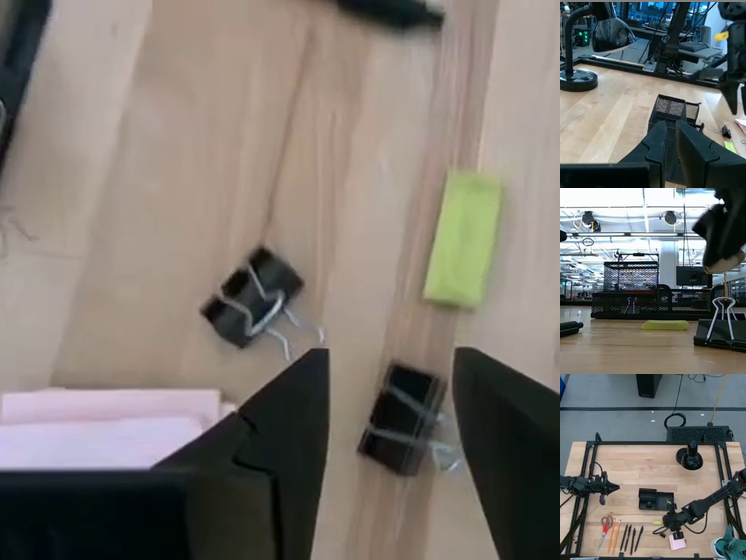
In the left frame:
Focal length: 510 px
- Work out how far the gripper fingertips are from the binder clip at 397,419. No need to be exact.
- About 6 cm.
